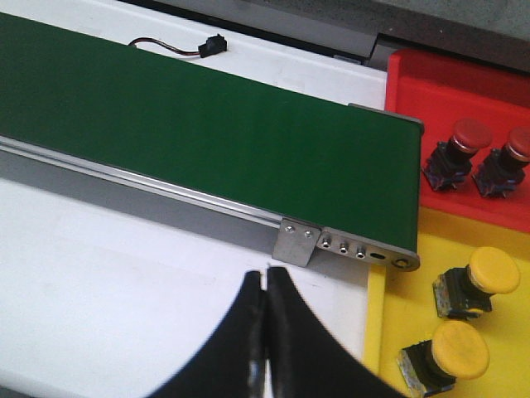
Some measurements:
Which way should a wrist camera swing, left or right, to re-center its view from the green conveyor to the red button near (472, 134)? Answer: Right.
If sunlight bounced off a mirror at the green conveyor and landed on the red button near (472, 134), which way in the frame would the reflected light travel, right or left? Answer: Right.
If I widen the canvas only on the side opposite where the yellow button near (493, 271) lies relative to the gripper, do I extend the left or right edge? Answer: Left.
If the screen darkens row by row starting at the bottom, which of the yellow button near (493, 271) or the red button near (472, 134) goes dark first? Answer: The yellow button.
If the robot shifts sideways to the camera's left, does it go away from or toward the yellow button near (493, 271)? Answer: Away from.
